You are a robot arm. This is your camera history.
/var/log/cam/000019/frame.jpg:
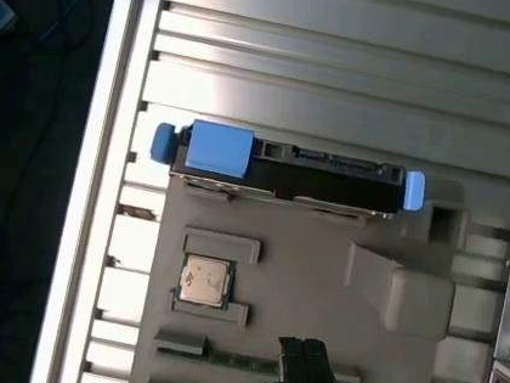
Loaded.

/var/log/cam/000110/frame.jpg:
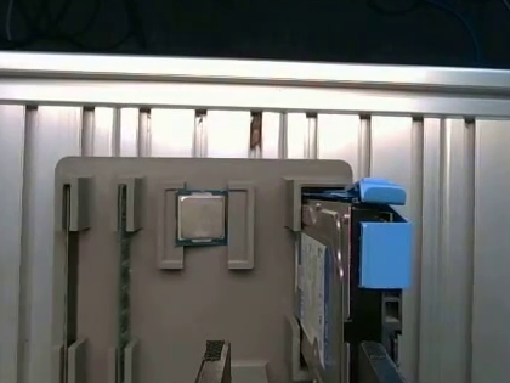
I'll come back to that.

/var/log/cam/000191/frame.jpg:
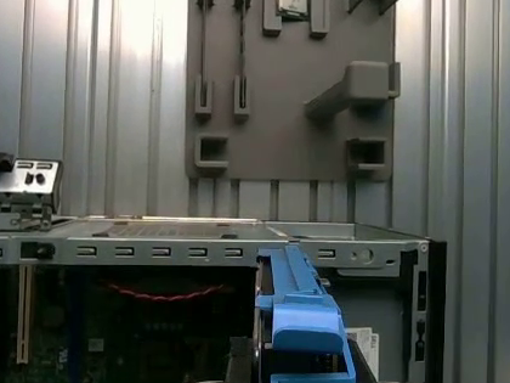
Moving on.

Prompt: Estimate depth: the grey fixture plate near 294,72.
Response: ~18.5 inches

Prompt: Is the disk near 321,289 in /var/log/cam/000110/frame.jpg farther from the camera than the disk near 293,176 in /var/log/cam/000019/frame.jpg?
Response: Yep

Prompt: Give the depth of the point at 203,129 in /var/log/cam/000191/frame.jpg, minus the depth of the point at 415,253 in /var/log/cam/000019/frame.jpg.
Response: 4.2 inches

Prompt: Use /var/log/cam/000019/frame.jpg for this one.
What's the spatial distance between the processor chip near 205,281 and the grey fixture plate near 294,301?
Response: ~2.6 inches

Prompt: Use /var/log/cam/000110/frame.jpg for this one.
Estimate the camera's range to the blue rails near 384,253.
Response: ~7.4 inches

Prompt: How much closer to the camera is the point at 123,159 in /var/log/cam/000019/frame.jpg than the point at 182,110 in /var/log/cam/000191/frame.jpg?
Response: 4.1 inches

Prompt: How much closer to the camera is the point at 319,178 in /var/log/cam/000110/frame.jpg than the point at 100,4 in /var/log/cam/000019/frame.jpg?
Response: 33.0 inches

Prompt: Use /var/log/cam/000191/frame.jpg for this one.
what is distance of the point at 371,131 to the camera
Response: ~19.0 inches

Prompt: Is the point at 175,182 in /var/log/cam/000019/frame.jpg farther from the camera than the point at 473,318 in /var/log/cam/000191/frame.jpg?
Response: Nope

